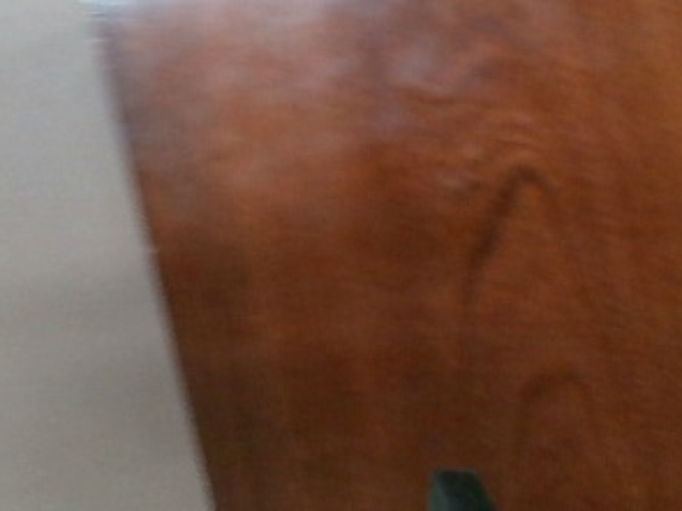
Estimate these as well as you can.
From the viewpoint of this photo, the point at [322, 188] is 0.365 meters away.
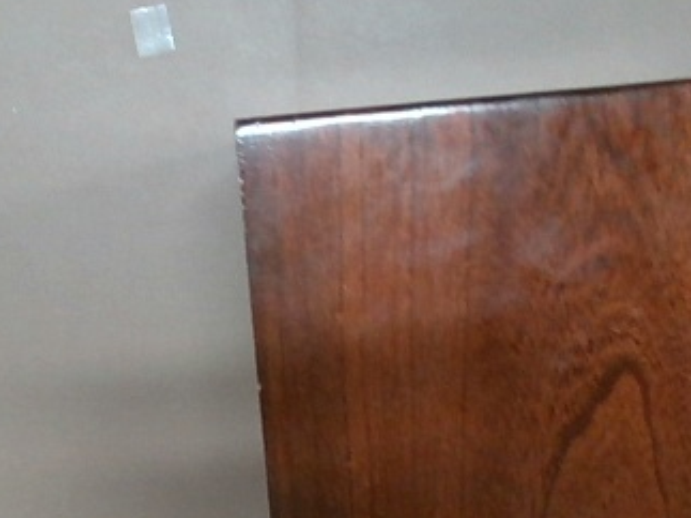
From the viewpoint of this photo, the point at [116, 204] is 0.548 meters away.
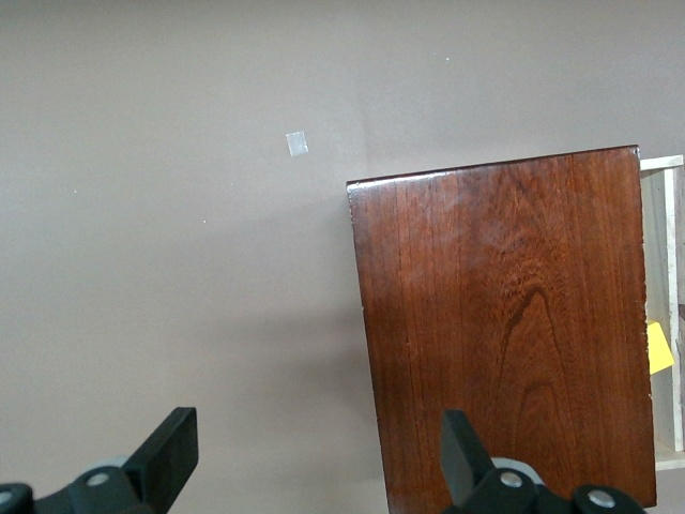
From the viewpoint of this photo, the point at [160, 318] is 0.592 meters away.
